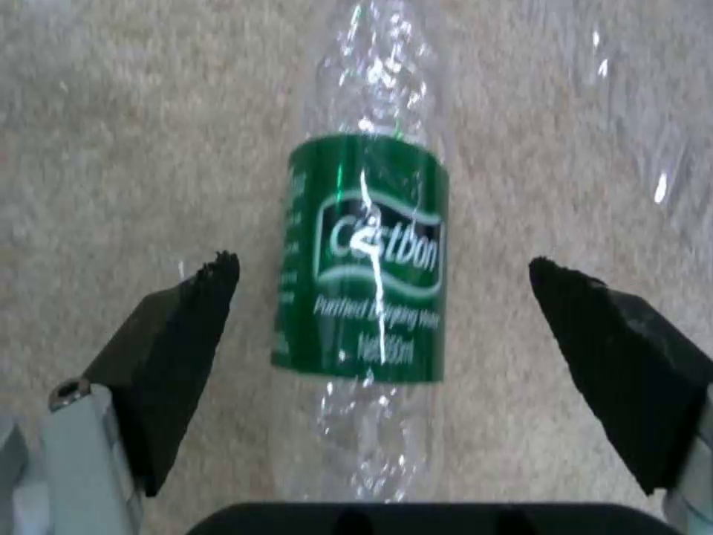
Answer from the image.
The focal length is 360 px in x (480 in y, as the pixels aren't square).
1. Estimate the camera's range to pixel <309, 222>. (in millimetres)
Its depth is about 109 mm.
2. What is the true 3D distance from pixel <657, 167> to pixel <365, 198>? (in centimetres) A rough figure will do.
24 cm
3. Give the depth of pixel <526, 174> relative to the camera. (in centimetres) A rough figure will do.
Pixel <526, 174> sits about 20 cm away.
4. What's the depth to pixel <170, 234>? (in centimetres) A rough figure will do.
About 13 cm from the camera.
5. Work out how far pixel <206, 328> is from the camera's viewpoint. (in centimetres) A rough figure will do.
Looks like 10 cm.
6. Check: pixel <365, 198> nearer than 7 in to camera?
Yes.
